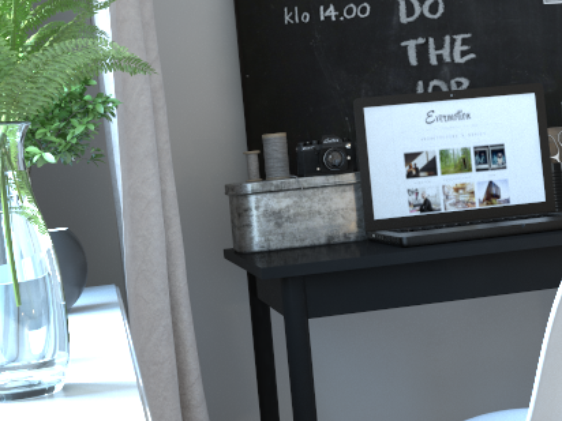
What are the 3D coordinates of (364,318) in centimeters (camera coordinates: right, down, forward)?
(21, 27, 305)

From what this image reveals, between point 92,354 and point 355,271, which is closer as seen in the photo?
point 92,354

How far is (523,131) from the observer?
270 centimetres

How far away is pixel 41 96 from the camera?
1.14 m

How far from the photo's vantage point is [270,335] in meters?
2.80

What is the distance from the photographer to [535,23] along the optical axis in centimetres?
304

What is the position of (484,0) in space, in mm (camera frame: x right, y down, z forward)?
(518, -533, 3021)

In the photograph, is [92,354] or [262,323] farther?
[262,323]

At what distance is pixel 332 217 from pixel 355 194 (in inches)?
2.9

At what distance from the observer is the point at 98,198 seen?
294cm

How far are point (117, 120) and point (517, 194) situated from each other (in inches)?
41.5

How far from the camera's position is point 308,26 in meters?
2.95

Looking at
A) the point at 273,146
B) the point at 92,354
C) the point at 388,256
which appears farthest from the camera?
the point at 273,146

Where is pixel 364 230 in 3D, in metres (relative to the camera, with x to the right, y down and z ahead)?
(0.19, 0.04, 2.67)

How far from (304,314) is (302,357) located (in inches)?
3.2

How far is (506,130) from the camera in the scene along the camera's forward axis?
270cm

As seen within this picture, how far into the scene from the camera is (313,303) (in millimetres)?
2294

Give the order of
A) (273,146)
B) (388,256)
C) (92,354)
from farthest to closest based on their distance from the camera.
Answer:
(273,146) > (388,256) > (92,354)

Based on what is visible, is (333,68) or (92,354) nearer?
(92,354)

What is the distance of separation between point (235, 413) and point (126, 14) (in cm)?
121

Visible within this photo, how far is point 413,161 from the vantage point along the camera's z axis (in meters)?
2.67

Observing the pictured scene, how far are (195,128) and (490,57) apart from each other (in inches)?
30.1

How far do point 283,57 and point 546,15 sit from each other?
0.70 m
